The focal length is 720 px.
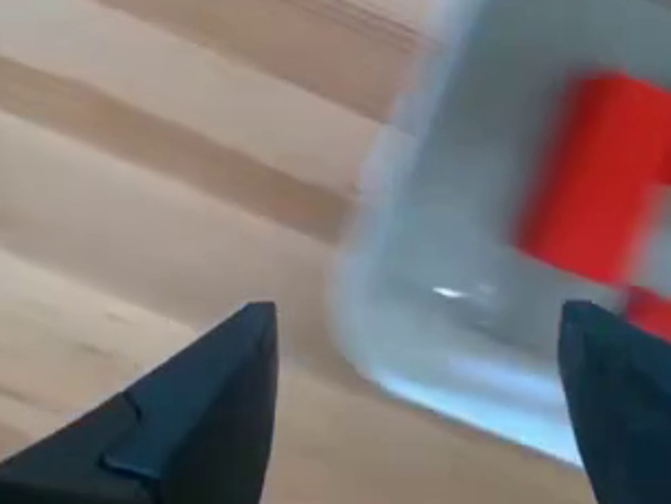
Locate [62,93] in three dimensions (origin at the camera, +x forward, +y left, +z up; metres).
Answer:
(0.235, 0.090, 0.053)

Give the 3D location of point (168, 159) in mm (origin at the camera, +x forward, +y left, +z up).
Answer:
(240, 56, 31)

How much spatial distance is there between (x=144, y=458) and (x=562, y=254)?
17.7cm

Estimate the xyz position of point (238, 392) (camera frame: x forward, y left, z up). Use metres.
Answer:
(0.083, 0.011, -0.016)

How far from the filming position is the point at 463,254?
9.79 inches

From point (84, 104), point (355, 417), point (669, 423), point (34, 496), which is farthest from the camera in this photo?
point (355, 417)

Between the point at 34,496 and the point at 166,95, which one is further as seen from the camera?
the point at 166,95

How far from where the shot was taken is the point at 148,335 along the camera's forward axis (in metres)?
0.249

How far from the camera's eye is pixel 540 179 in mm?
241

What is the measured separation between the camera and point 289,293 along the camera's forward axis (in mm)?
249

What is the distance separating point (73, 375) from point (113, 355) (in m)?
0.015

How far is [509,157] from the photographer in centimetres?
24.4

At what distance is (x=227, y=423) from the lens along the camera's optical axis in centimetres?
8.0

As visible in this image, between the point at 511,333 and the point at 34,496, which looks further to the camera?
the point at 511,333

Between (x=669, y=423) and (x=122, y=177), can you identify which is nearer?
(x=669, y=423)

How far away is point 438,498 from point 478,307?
2.82 inches

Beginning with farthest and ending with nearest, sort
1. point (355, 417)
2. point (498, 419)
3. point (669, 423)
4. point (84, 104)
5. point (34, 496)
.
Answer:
point (355, 417) > point (84, 104) > point (498, 419) > point (669, 423) > point (34, 496)

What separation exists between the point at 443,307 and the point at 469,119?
2.59 inches

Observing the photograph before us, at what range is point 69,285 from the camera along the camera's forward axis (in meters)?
0.245

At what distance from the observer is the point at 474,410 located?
0.172 metres

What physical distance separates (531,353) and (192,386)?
0.199 m

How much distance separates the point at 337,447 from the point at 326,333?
0.042 m

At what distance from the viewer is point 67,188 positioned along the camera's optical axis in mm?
240
